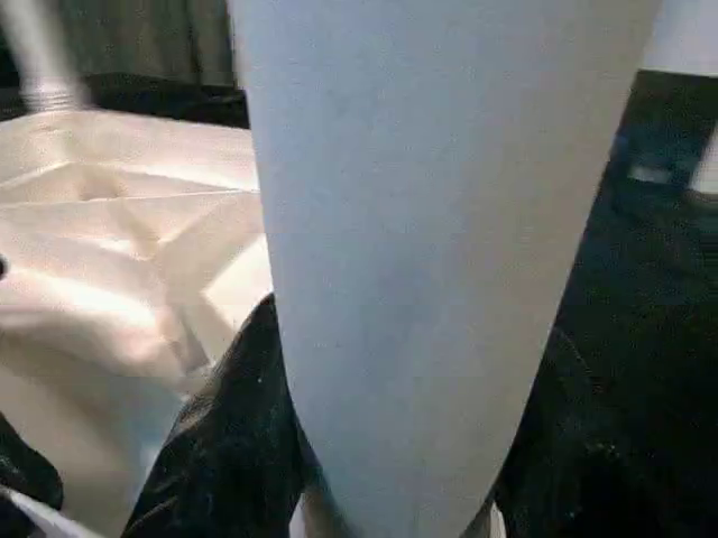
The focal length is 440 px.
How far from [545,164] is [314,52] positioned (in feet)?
0.09

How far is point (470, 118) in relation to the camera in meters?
0.04

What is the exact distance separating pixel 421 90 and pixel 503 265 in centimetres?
2.2

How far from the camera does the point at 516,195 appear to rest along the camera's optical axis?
0.155 feet

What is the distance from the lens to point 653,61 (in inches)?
16.30

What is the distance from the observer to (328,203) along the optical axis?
0.05 metres

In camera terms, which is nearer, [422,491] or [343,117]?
[343,117]

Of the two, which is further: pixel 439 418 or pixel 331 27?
pixel 439 418

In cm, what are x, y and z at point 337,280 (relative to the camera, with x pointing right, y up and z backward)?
(-0.3, -0.1, -5.4)

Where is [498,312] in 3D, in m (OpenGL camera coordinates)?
(0.017, -0.005, -0.055)

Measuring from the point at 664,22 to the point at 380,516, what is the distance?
50.2cm

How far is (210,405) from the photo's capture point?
0.207 feet

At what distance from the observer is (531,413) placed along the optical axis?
0.236ft

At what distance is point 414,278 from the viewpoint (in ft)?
0.17

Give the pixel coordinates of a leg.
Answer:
(438, 247)

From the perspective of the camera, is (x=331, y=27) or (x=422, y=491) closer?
(x=331, y=27)

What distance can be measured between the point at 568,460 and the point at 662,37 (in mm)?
489

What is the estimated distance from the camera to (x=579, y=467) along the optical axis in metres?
0.06
